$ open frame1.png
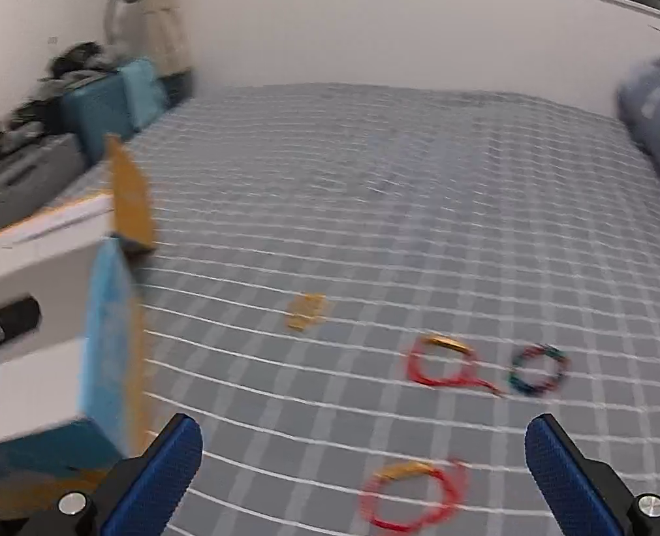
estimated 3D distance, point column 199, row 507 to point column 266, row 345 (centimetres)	18.3
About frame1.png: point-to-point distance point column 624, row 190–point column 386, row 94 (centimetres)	69.9
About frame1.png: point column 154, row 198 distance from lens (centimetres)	78.3
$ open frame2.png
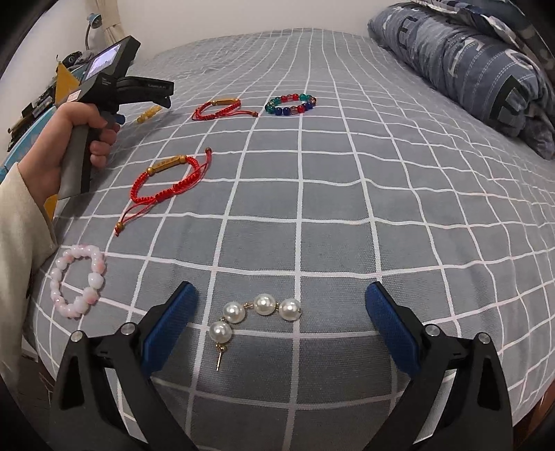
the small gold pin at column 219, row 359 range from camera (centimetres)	8.9
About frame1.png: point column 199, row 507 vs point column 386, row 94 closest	point column 199, row 507
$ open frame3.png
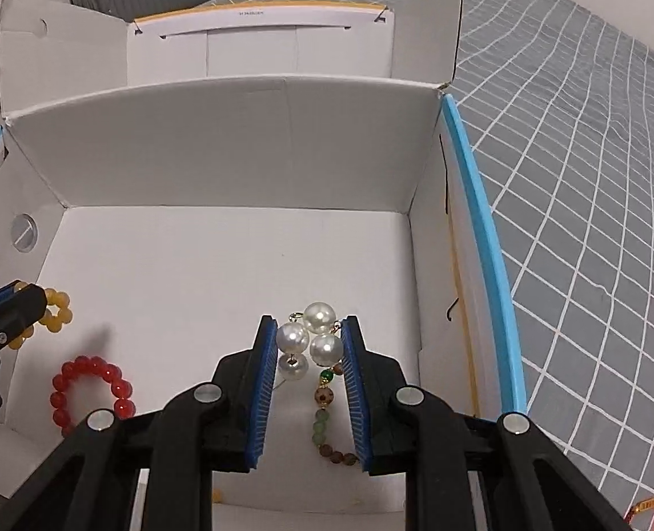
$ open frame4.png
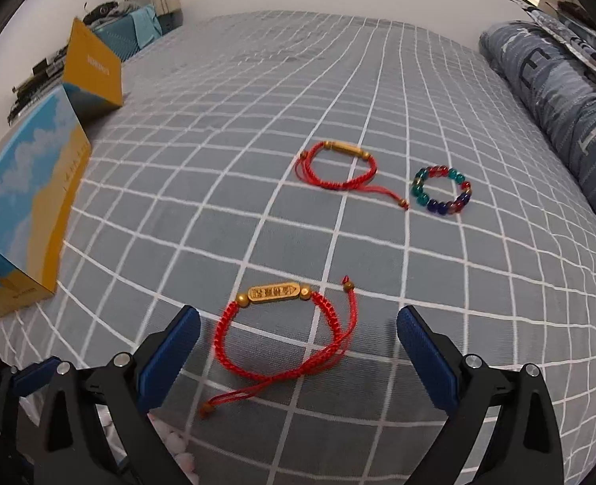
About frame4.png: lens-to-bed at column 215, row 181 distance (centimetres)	19.0
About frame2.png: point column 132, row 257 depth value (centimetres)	12.2
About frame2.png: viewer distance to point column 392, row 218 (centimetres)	13.8
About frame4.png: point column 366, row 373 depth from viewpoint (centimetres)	11.4
